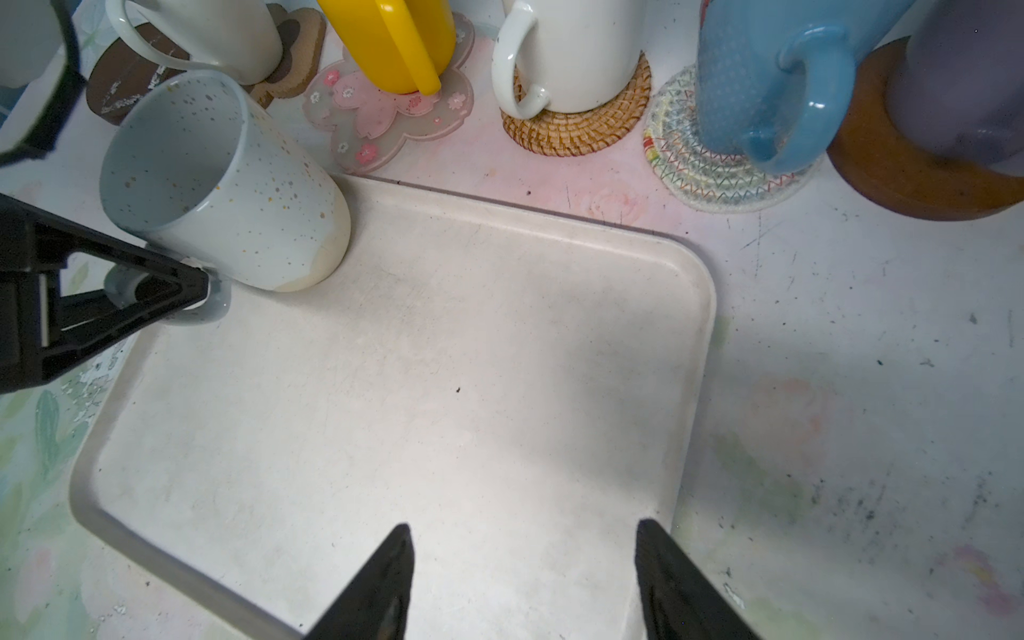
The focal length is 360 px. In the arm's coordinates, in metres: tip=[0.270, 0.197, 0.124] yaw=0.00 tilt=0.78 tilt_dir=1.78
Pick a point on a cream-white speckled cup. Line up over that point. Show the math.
Cream-white speckled cup: pixel (222, 182)
Where the gripper would land: (559, 493)
Offset right in the image ≈ -0.153 m
Offset up in the image ≈ 0.137 m
Image right, in the arm's axes = (cos(yaw), sin(yaw)) = (cos(0.00), sin(0.00)) = (1.000, 0.000)
Image up, in the arm's axes = (-sin(yaw), cos(yaw)) = (0.000, 1.000)
Move = offset right × image right + offset up × image up = -0.153 × (1.000, 0.000) + 0.137 × (0.000, 1.000) = (-0.153, 0.137) m
Goal = tip + move = (0.270, 0.197) + (-0.153, 0.137) = (0.117, 0.334) m
Length of the move = √((-0.153)² + 0.137²) = 0.205 m
Lined up already (within 0.02 m)? 0.205 ≥ 0.02, so no
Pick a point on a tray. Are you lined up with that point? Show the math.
Tray: pixel (445, 388)
Where the gripper would land: (559, 493)
Offset right in the image ≈ -0.069 m
Offset up in the image ≈ 0.054 m
Image right, in the arm's axes = (cos(yaw), sin(yaw)) = (cos(0.00), sin(0.00)) = (1.000, 0.000)
Image up, in the arm's axes = (-sin(yaw), cos(yaw)) = (0.000, 1.000)
Move = offset right × image right + offset up × image up = -0.069 × (1.000, 0.000) + 0.054 × (0.000, 1.000) = (-0.069, 0.054) m
Goal = tip + move = (0.270, 0.197) + (-0.069, 0.054) = (0.201, 0.251) m
Length of the move = √((-0.069)² + 0.054²) = 0.088 m
Lined up (within 0.02 m)? 0.088 ≥ 0.02, so no
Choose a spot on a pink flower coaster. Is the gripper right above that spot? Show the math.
Pink flower coaster: pixel (377, 112)
Where the gripper would land: (559, 493)
Offset right in the image ≈ -0.141 m
Offset up in the image ≈ 0.268 m
Image right, in the arm's axes = (cos(yaw), sin(yaw)) = (cos(0.00), sin(0.00)) = (1.000, 0.000)
Image up, in the arm's axes = (-sin(yaw), cos(yaw)) = (0.000, 1.000)
Move = offset right × image right + offset up × image up = -0.141 × (1.000, 0.000) + 0.268 × (0.000, 1.000) = (-0.141, 0.268) m
Goal = tip + move = (0.270, 0.197) + (-0.141, 0.268) = (0.129, 0.465) m
Length of the move = √((-0.141)² + 0.268²) = 0.303 m
Lined up (within 0.02 m)? 0.303 ≥ 0.02, so no
